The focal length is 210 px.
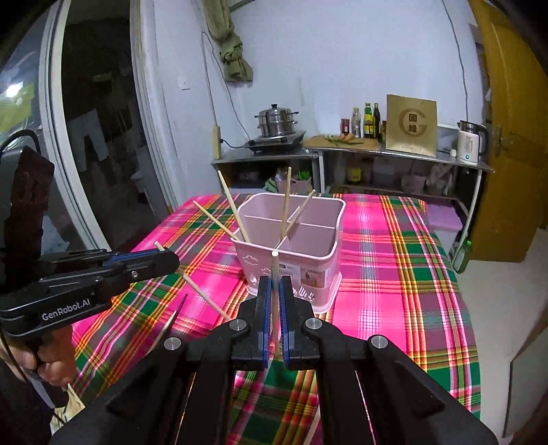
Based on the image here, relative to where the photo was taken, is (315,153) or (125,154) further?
(125,154)

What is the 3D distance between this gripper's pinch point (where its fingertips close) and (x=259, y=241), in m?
0.203

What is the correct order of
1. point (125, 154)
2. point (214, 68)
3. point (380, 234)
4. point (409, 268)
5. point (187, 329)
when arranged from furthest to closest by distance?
1. point (125, 154)
2. point (214, 68)
3. point (380, 234)
4. point (409, 268)
5. point (187, 329)

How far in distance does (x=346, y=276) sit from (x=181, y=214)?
21.72 inches

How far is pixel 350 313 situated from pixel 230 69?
1.757 metres

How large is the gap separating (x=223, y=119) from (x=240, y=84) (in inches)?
16.14

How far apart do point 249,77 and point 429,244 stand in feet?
5.506

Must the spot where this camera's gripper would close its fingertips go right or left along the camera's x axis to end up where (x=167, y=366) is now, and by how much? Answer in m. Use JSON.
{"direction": "left", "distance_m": 0.037}

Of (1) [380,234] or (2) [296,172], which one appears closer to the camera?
(1) [380,234]

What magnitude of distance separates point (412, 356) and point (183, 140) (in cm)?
138.5

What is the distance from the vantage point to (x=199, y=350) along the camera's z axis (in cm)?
6.7

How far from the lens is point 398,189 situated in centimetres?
128.9

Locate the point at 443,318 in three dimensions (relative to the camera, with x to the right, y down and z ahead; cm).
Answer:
(25.8, 13.5, 21.9)

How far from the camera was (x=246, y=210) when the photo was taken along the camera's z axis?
32.5 cm

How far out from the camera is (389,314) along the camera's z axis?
0.856ft

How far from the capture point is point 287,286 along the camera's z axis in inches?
4.23

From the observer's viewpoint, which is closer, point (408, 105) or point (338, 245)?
point (338, 245)

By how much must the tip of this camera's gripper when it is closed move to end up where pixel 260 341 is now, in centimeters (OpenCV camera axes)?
(-0.6, 0.6, -5.7)

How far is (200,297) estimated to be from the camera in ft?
1.141

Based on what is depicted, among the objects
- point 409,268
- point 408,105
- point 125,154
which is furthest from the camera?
point 125,154

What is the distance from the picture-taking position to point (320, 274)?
25.1cm

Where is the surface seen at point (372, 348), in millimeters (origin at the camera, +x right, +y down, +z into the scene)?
(36, 43, 61)

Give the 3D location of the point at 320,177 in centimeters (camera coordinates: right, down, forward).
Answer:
(28.0, -30.6, 119.2)

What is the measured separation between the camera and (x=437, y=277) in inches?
11.12

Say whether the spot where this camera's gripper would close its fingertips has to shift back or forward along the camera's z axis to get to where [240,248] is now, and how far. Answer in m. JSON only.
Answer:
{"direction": "forward", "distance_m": 0.166}

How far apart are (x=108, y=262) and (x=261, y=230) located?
0.223 m

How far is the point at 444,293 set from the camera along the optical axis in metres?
0.252
